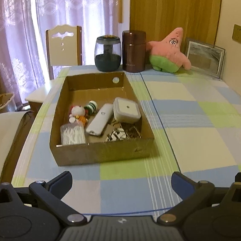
The Euclidean distance from the green-striped toy located at (91, 107) to the brown canister located at (134, 51) measures 37.0 cm.
A gripper closing on the white square case located at (126, 110) needs an opening of about 6.7 cm.
